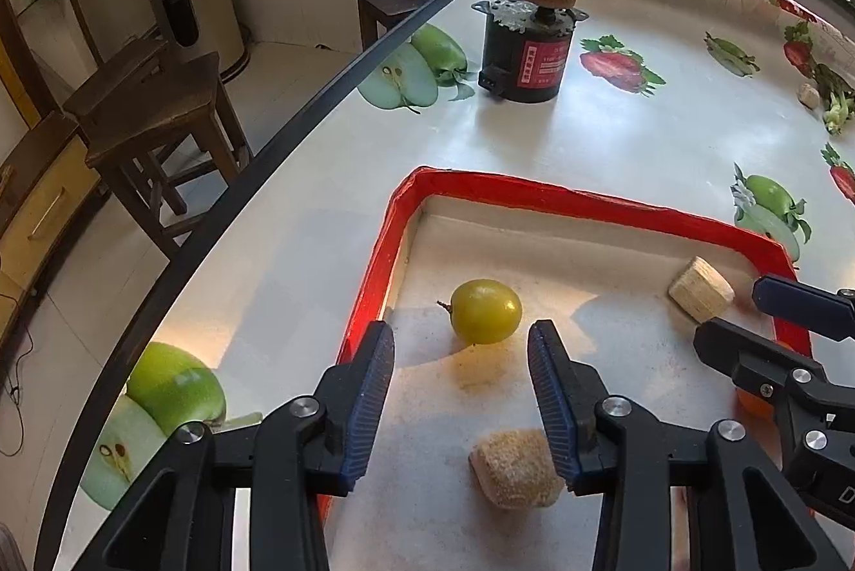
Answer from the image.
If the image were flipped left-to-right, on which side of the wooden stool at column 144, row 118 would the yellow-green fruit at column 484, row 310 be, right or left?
left
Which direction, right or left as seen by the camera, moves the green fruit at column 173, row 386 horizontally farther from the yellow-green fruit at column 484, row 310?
left
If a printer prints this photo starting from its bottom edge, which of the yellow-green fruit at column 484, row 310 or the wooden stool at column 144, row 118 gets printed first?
the yellow-green fruit
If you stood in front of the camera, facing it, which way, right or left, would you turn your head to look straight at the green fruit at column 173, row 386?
right
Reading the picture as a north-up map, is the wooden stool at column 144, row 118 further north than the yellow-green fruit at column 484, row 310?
yes
